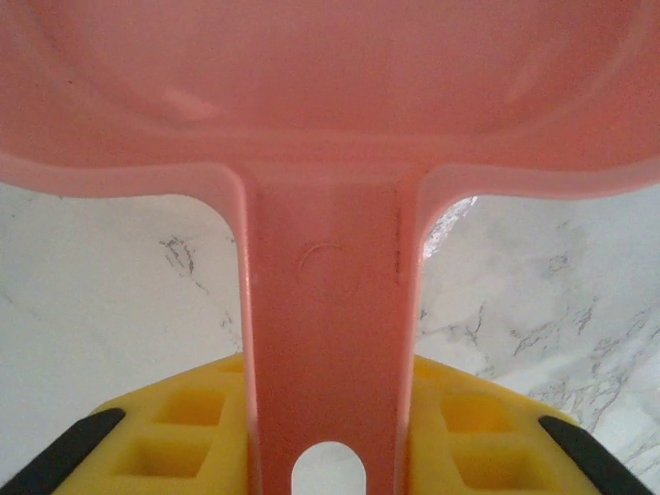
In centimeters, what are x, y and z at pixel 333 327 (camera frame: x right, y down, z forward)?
(0.1, 1.2, 6.1)

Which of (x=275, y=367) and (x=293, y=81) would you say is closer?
(x=275, y=367)

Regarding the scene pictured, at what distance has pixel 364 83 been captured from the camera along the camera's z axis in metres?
0.090

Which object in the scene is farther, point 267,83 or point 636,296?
point 636,296

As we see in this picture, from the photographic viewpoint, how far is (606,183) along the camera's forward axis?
0.056 metres

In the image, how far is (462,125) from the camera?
91 mm

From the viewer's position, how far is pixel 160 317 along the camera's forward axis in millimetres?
132

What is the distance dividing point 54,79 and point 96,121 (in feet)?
0.036

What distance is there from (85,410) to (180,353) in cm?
5.1

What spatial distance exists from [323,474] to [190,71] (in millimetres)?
174

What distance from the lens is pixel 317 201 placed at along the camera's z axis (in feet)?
0.185

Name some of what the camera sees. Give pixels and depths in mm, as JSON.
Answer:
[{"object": "pink dustpan", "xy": [330, 92], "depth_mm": 90}]

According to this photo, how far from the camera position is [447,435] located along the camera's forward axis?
6.0 cm

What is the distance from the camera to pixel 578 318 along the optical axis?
143 millimetres

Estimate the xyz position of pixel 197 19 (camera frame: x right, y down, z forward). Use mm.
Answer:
(-28, -49, 86)

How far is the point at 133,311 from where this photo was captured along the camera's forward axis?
0.429 ft
